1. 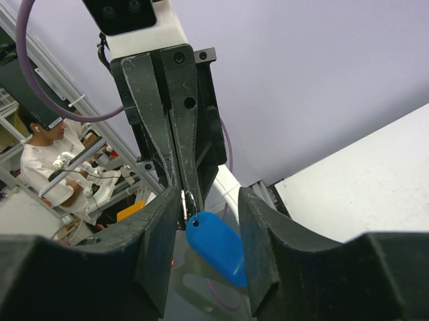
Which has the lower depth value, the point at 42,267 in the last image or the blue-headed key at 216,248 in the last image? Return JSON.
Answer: {"estimate": "point at 42,267 in the last image"}
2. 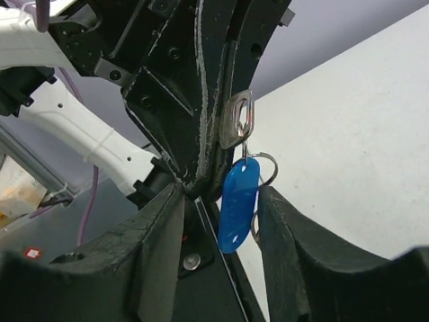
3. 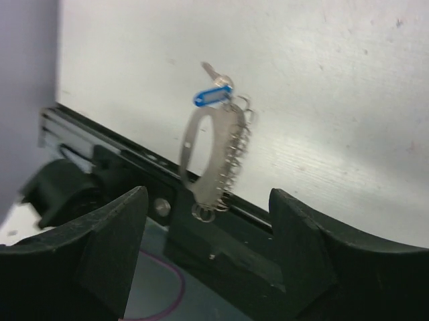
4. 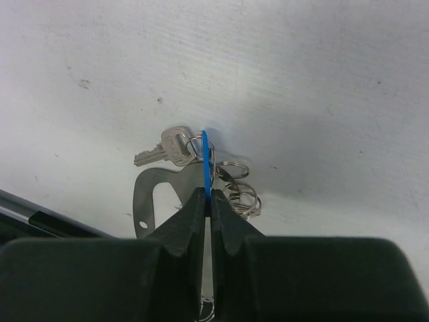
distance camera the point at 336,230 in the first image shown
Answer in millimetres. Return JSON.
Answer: {"estimate_mm": 620}
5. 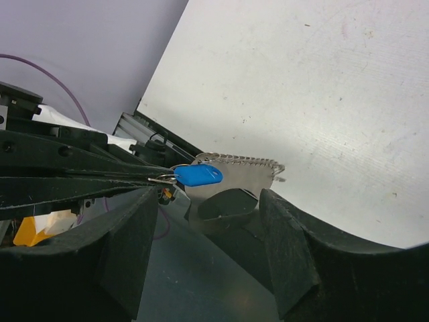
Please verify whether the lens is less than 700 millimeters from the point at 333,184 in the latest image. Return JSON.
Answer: {"estimate": true}
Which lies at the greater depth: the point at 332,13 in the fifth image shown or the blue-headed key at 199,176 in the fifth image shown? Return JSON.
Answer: {"estimate": "point at 332,13 in the fifth image shown"}
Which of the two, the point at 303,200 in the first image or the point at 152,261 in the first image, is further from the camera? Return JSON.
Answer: {"estimate": "point at 303,200 in the first image"}
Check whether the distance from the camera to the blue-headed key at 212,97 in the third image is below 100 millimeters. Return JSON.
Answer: {"estimate": false}
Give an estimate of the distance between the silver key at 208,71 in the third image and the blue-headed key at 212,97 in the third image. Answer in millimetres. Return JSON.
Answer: {"estimate_mm": 36}
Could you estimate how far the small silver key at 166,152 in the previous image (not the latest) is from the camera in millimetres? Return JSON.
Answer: {"estimate_mm": 173}
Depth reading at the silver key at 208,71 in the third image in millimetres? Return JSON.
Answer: {"estimate_mm": 336}
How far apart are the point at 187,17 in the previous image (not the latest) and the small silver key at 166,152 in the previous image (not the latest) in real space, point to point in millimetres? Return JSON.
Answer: {"estimate_mm": 81}
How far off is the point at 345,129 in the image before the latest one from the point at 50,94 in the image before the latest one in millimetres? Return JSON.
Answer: {"estimate_mm": 186}
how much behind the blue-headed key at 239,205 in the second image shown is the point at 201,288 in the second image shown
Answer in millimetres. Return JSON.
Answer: {"estimate_mm": 402}
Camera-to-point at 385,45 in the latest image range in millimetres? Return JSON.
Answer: {"estimate_mm": 462}
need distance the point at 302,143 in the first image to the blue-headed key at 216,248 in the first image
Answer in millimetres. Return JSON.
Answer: {"estimate_mm": 768}
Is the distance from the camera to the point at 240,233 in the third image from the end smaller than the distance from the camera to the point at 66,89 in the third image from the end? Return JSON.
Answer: {"estimate": true}
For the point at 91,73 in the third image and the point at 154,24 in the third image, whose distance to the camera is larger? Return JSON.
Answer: {"estimate": "point at 91,73 in the third image"}
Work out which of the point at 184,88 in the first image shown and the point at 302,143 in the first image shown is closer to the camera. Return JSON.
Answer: {"estimate": "point at 184,88 in the first image shown"}
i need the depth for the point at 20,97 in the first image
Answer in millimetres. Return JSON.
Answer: {"estimate_mm": 739}
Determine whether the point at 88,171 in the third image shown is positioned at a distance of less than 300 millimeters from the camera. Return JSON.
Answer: {"estimate": false}
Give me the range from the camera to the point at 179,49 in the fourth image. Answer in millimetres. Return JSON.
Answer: {"estimate_mm": 137}
